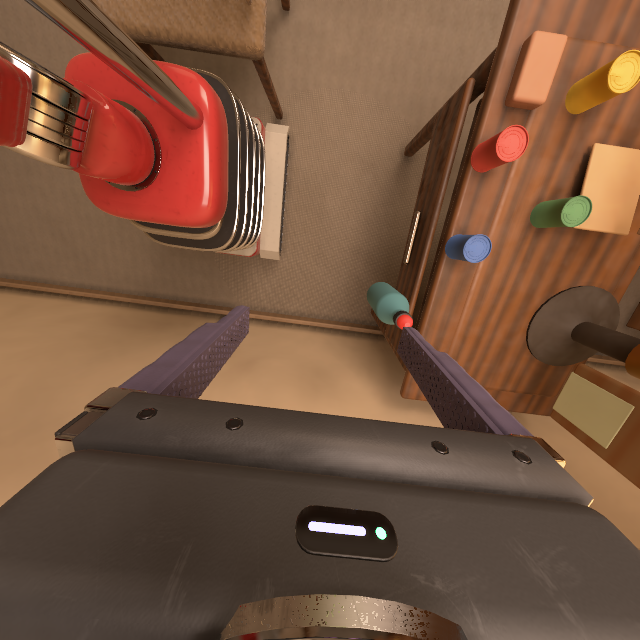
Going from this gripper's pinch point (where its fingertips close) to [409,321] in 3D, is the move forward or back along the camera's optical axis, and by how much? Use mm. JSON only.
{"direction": "forward", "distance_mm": 240}

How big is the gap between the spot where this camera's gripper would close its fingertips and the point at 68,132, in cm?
53.4

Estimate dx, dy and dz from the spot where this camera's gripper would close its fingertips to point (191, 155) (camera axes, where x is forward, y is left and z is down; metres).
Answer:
(0.348, 0.297, -0.383)

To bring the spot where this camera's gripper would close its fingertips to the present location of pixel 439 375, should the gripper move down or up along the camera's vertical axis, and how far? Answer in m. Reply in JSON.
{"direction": "down", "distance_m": 0.023}

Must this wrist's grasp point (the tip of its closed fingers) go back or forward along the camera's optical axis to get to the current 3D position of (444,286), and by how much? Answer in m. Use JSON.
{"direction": "forward", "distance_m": 0.455}

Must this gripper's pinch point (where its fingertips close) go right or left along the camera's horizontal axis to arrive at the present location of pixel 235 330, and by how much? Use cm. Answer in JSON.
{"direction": "left", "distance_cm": 6.4}

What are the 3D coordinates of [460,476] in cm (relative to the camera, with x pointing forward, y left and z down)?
(6.2, -3.5, 3.9)

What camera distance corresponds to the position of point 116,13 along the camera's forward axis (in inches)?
27.21

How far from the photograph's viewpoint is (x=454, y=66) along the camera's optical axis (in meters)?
1.139

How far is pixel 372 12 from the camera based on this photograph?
1.084m

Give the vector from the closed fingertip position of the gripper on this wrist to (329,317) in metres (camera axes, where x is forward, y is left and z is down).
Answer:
(1.350, -0.056, -0.024)

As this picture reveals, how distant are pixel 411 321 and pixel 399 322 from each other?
21 millimetres

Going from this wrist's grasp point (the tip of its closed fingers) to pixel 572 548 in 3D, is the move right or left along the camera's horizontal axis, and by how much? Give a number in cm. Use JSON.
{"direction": "right", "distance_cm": 4.6}

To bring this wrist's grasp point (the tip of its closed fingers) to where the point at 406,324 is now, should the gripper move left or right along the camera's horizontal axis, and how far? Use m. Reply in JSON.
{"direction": "right", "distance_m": 0.154}

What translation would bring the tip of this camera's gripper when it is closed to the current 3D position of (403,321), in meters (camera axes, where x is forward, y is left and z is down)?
(0.242, -0.149, -0.005)

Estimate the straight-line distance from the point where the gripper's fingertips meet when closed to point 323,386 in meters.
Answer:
0.788

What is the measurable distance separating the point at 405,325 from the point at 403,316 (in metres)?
0.018

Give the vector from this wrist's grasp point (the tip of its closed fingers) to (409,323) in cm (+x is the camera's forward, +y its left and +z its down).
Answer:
(23.8, -15.9, -0.2)

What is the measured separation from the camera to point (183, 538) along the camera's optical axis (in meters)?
0.042
